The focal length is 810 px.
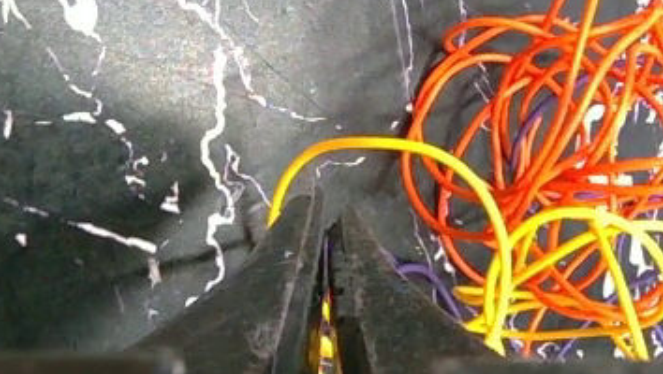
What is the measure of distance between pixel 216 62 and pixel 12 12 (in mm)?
40

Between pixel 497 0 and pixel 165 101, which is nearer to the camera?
pixel 165 101

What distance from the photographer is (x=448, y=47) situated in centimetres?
18.9

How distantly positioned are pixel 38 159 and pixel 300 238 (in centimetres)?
5.9

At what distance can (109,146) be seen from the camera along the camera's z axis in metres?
0.155

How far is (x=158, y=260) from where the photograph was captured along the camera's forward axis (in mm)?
168

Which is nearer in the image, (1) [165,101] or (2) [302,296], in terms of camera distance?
(2) [302,296]

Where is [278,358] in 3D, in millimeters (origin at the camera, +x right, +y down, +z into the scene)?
(-5, 16, 78)

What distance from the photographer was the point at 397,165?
0.639ft

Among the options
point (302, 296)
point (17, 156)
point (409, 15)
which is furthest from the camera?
point (409, 15)

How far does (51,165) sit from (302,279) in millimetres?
68

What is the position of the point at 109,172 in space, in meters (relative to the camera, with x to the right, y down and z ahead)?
(-0.043, -0.003, 0.157)

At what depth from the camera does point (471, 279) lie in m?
0.218

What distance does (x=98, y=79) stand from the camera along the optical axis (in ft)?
0.493

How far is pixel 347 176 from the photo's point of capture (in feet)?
0.616

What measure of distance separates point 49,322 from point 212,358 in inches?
3.64

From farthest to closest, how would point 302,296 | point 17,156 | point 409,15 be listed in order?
1. point 409,15
2. point 17,156
3. point 302,296

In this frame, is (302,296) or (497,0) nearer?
(302,296)

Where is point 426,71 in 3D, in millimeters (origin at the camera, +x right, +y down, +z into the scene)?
(22, -28, 191)

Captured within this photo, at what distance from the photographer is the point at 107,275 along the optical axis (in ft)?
0.534

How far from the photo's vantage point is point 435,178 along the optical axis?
200mm
